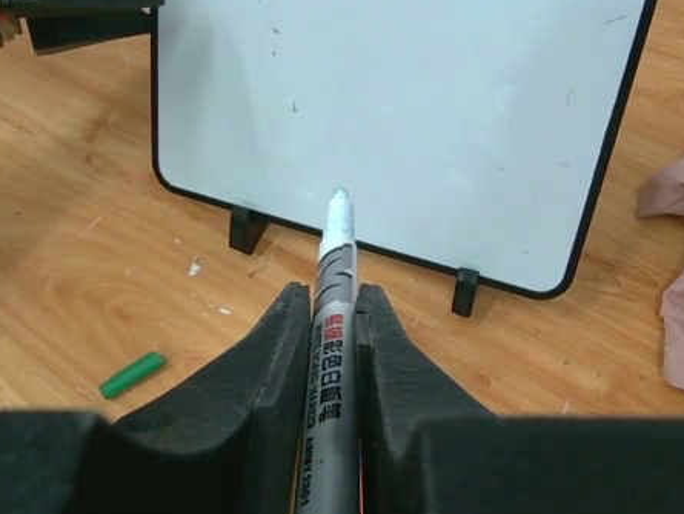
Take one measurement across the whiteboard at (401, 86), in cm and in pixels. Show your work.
True size ≈ 29.3 cm
Opposite edges: (153, 47), (618, 120)
Apparent size = √((618 − 153)² + (120 − 47)²) = 471 px
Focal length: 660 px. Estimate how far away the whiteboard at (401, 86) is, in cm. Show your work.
Depth = focal length × true size ÷ apparent size = 660 × 29.3 ÷ 471 = 41.1 cm
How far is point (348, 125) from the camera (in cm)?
41.0
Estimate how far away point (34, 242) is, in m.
0.487
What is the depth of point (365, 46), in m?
0.386
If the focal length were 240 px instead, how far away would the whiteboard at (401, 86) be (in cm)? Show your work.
Depth = focal length × true size ÷ apparent size = 240 × 29.3 ÷ 471 = 14.9 cm
